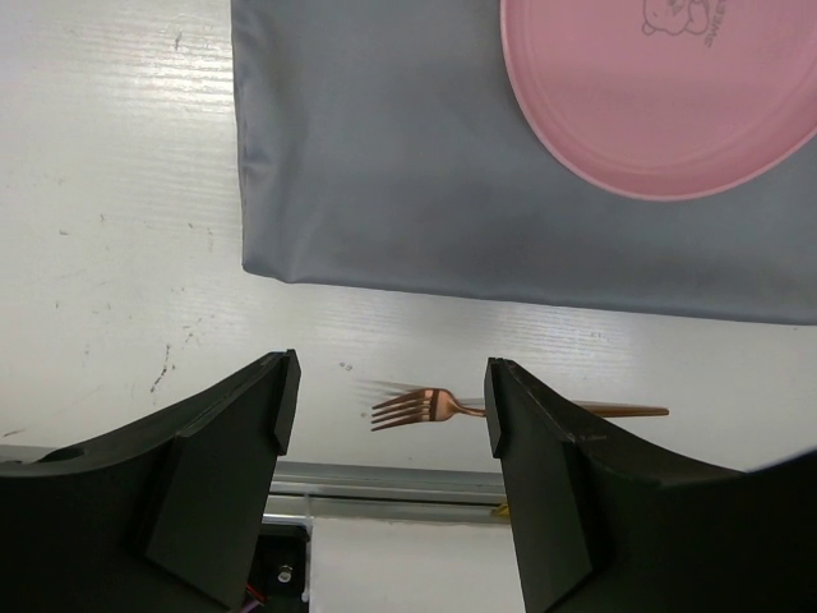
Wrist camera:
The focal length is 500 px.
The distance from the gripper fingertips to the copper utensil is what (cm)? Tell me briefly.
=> 21.0 centimetres from the fingertips.
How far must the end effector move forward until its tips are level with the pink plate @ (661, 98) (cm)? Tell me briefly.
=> Looks like 18.7 centimetres.
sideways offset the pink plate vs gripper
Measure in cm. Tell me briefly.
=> Something like 14.6 centimetres to the right.
